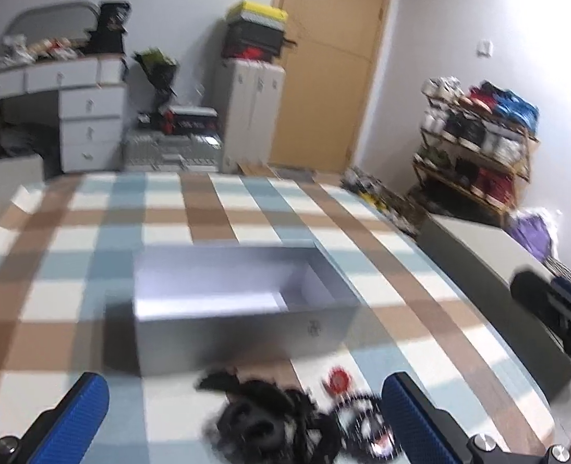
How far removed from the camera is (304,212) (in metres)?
0.576

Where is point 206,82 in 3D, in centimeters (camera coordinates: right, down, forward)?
(-48.6, -101.5, 192.7)

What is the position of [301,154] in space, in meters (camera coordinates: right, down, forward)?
(0.134, -0.609, 2.471)

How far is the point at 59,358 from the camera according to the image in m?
0.198

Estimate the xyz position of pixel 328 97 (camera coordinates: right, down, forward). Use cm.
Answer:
(35.0, -103.7, 230.7)

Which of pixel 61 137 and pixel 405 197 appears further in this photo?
pixel 405 197

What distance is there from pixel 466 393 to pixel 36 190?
0.693m

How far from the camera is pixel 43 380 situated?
0.573ft

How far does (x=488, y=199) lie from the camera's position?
4.282 feet

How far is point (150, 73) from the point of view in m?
1.579

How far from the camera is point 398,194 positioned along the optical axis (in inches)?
86.42

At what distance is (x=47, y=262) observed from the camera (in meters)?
0.298

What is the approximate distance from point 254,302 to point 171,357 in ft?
0.419

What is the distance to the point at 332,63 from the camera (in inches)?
85.42

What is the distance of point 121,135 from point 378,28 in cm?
206.4

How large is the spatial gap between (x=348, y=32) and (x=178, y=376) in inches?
100.39

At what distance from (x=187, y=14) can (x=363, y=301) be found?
81.61 inches

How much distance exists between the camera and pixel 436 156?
5.345 ft

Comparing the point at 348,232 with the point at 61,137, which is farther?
the point at 61,137

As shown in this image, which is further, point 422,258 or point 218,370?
point 422,258

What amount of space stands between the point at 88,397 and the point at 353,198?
27.40 inches

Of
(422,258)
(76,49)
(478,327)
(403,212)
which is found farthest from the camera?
(403,212)

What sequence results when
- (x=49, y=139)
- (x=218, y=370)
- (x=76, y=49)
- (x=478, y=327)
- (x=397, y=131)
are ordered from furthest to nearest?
(x=397, y=131) → (x=49, y=139) → (x=76, y=49) → (x=478, y=327) → (x=218, y=370)
